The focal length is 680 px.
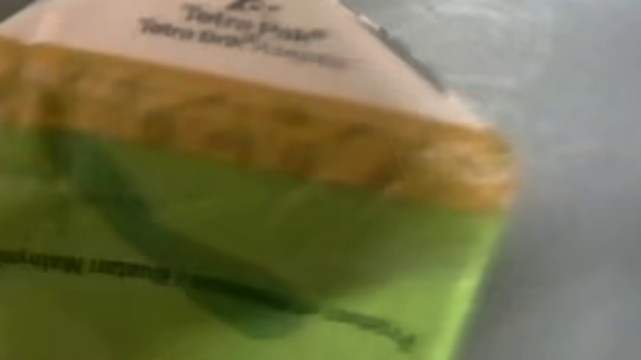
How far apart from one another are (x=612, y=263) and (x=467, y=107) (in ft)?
0.10

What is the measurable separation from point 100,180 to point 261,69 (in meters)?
0.02

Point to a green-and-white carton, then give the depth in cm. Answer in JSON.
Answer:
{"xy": [217, 269], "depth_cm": 6.4}

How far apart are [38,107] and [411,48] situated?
2.15 inches

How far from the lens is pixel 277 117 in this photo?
6.4 cm

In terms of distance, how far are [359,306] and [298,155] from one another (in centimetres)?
1.6

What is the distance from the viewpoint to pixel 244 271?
0.211 feet

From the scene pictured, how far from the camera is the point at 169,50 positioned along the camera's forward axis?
0.209ft

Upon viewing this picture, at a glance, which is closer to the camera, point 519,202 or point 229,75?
point 229,75

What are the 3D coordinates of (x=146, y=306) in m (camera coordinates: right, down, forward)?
(-0.016, 0.012, 0.062)

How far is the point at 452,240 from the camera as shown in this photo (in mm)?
69

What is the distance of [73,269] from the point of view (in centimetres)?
6.1

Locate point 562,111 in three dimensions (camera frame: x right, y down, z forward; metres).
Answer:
(0.032, -0.009, 0.100)

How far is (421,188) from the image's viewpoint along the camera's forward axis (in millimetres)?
67

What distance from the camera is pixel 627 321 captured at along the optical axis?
0.360ft

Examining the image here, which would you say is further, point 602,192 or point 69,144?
point 602,192

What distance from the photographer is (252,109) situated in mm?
63
